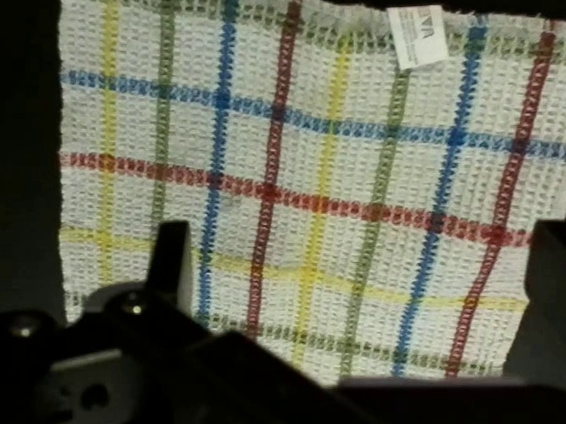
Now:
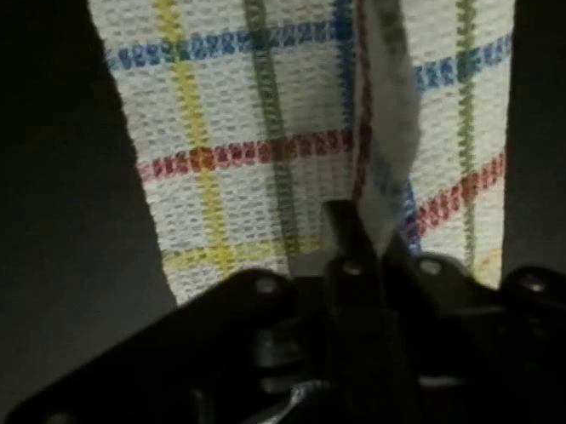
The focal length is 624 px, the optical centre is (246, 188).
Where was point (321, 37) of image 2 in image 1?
[205, 102]
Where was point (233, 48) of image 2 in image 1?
[146, 91]
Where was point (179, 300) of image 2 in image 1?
[63, 264]
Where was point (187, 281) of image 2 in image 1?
[73, 251]
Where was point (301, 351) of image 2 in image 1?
on the gripper
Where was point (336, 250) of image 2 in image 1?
on the gripper
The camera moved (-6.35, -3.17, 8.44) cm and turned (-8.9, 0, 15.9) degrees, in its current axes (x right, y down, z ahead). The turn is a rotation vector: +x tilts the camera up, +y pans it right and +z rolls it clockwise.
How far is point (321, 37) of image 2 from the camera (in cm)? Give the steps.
Match in image 1: (205, 102)
Lens distortion: small
With the camera's turn undone = (205, 102) rotated by (8.9, 0, -15.9) degrees = (167, 17)
Disparity in x = 167 − 321 = -154 px
Pixels from centre = 167 − 246 = -79 px
Depth = (focal length × move right − pixels from centre × move ahead) ÷ disparity = (624 × (-6.35) − (-79) × 8.44) ÷ (-154) = (-3962.4 − (-666.76)) ÷ (-154) = -3295.64 ÷ (-154) = 21.4 cm
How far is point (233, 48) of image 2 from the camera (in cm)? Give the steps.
Match in image 1: (146, 91)
Lens distortion: small
With the camera's turn undone = (146, 91) rotated by (8.9, 0, -15.9) degrees = (105, 23)
Disparity in x = 105 − 233 = -128 px
Pixels from centre = 105 − 246 = -141 px
Depth = (focal length × move right − pixels from centre × move ahead) ÷ disparity = (624 × (-6.35) − (-141) × 8.44) ÷ (-128) = (-3962.4 − (-1190.04)) ÷ (-128) = -2772.36 ÷ (-128) = 21.7 cm
